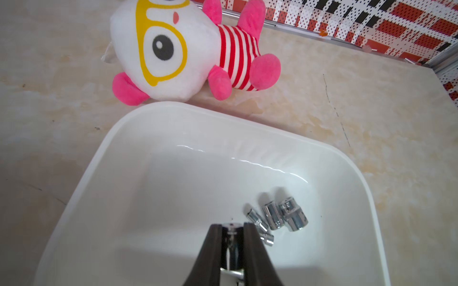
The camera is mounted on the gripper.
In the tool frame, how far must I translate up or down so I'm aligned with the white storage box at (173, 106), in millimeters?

The up/down move of the end effector in its own frame that lines it up with the white storage box at (173, 106) is 48 millimeters up.

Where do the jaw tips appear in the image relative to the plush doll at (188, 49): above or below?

In the image, the jaw tips are below the plush doll at (188, 49).

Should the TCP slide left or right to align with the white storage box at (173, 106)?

In the photo, the white storage box at (173, 106) is found to the left of the gripper.

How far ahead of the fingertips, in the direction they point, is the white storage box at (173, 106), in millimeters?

The approach-axis offset between the TCP and the white storage box at (173, 106) is 85 millimeters.

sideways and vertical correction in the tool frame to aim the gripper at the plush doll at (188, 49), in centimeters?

In gripper coordinates, pointing the fingers straight at the plush doll at (188, 49) calls for a shift of 4.6 centimeters left and 9.3 centimeters up.

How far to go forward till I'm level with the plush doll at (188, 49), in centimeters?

Depth-wise, along the approach, the plush doll at (188, 49) lies in front of the fingers by 13.3 centimeters.

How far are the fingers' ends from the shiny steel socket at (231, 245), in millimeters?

The distance separating the shiny steel socket at (231, 245) from the fingertips is 17 millimeters.

